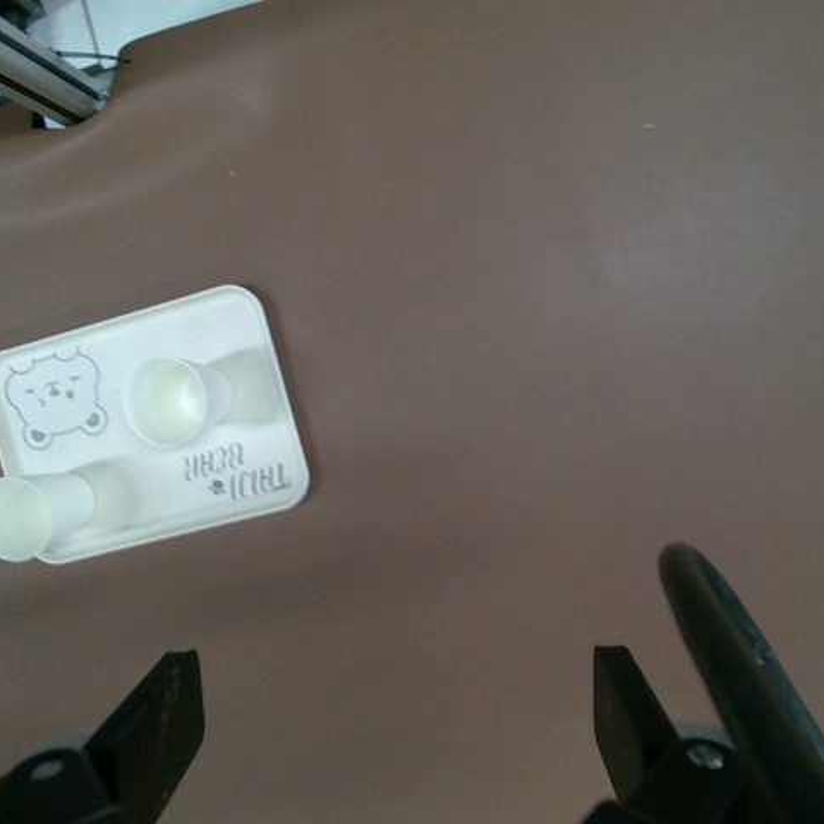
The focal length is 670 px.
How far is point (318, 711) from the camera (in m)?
0.672
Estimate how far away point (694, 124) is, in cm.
57.3
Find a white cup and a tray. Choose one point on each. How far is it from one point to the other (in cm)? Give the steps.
White cup: at (26, 514), depth ≈ 57.7 cm
Tray: at (52, 390), depth ≈ 65.6 cm
Offset across the image ≈ 11.4 cm
Depth offset = 65.6 - 57.7 = 7.9 cm
Straight-line distance = √(offset across the image² + depth offset²) = √(11.4² + 7.9²) = 13.9 cm
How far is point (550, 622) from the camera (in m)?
0.638
